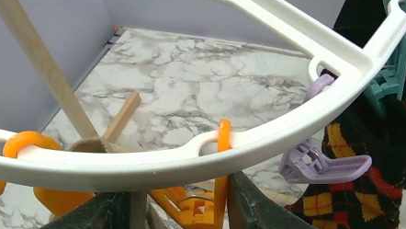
i need the depth for the orange clip near (198, 215)
Answer: about 14.8 cm
The orange clip near (198, 215), left or right of the fingertips, and how much?
Answer: right: 0.6 cm
